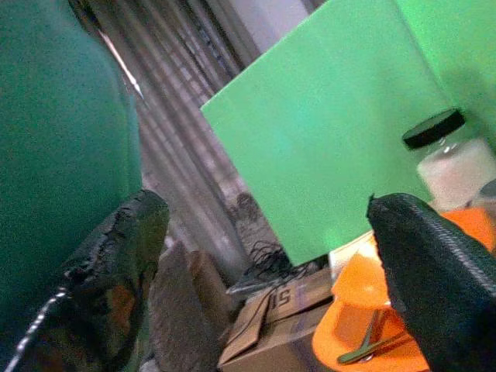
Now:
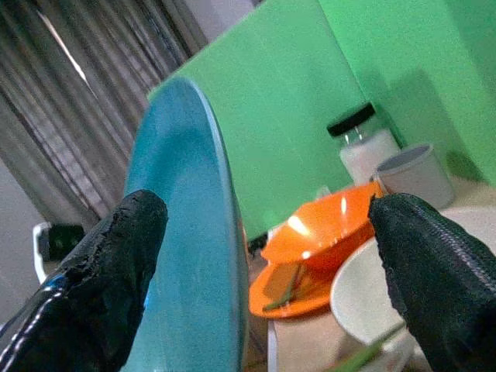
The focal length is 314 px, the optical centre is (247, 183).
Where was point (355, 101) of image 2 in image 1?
[438, 107]
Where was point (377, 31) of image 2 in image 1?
[481, 21]
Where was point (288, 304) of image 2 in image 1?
[371, 358]
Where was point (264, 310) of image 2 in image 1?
[339, 361]
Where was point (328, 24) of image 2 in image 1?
[403, 19]
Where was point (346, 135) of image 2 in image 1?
[427, 147]
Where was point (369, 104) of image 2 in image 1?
[457, 111]
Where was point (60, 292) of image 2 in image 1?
on the gripper
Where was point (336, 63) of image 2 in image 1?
[412, 63]
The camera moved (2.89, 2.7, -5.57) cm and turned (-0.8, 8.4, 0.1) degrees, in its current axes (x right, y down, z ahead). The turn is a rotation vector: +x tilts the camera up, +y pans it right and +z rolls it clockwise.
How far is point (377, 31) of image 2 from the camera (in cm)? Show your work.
In image 1: (481, 21)
Lens distortion: small
With the camera's turn undone = (481, 21) rotated by (0.8, -8.4, -0.1) degrees = (417, 30)
Disparity in x = 417 - 377 = 40 px
Pixels from centre = 417 - 247 = 170 px
Depth = (focal length * move right - pixels from centre * move ahead) / disparity = (314 * 2.89 - 170 * (-5.57)) / 40 = (907.46 - (-946.9)) / 40 = 1854.36 / 40 = 46.4 cm
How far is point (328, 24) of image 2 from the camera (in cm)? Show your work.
In image 1: (403, 19)
Lens distortion: small
With the camera's turn undone = (403, 19) rotated by (0.8, -8.4, -0.1) degrees = (350, 23)
Disparity in x = 350 - 328 = 22 px
Pixels from centre = 350 - 247 = 103 px
Depth = (focal length * move right - pixels from centre * move ahead) / disparity = (314 * 2.89 - 103 * (-5.57)) / 22 = (907.46 - (-573.71)) / 22 = 1481.17 / 22 = 67.3 cm
